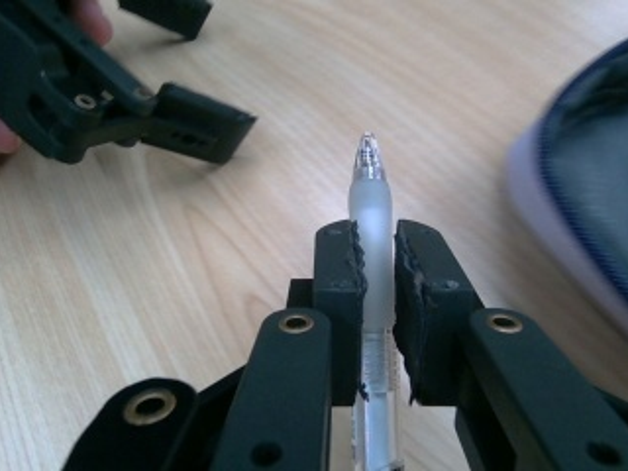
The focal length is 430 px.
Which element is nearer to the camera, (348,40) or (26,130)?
(26,130)

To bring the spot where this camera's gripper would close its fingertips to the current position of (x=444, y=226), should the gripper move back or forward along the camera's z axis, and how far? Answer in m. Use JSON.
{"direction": "forward", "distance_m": 0.043}

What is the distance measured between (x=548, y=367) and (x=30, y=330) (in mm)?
163

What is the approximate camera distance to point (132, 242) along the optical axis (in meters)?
0.168

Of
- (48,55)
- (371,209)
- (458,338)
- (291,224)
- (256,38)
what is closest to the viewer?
(458,338)

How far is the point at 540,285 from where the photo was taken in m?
0.139

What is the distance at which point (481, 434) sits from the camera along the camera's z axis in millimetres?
67

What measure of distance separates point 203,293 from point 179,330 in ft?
0.048

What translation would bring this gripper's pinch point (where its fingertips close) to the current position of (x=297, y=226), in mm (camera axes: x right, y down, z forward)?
(-22, -10, 51)

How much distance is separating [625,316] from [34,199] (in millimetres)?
218

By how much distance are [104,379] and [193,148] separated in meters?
0.087

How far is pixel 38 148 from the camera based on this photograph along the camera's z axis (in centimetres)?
14.2

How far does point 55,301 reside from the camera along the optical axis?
15.8 centimetres

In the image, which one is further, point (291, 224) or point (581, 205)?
point (291, 224)

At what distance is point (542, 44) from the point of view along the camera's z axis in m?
0.204

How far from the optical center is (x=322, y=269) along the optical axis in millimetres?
82

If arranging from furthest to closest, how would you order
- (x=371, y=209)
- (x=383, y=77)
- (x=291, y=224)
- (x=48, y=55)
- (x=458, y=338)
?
1. (x=383, y=77)
2. (x=291, y=224)
3. (x=48, y=55)
4. (x=371, y=209)
5. (x=458, y=338)

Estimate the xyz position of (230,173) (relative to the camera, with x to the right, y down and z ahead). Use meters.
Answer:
(-0.034, -0.026, 0.181)

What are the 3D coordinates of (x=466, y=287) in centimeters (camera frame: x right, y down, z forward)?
(2.7, 0.9, 7.5)

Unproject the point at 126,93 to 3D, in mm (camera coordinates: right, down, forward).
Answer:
(-60, -46, 141)

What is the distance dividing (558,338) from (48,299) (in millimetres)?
175

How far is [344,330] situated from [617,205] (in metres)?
0.113

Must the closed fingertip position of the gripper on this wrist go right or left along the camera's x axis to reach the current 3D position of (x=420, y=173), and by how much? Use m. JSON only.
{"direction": "right", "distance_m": 0.027}

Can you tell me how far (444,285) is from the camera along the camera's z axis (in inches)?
2.99

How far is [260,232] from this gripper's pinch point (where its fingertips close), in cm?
6.3

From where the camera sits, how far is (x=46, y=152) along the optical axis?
141 mm

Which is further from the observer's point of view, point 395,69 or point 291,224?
point 395,69
